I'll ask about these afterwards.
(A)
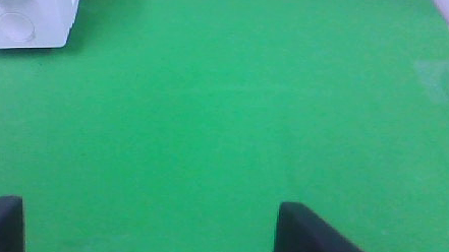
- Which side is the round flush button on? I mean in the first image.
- Left
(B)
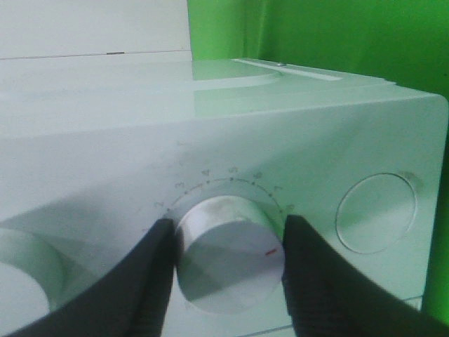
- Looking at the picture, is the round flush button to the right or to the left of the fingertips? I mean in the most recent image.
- Right
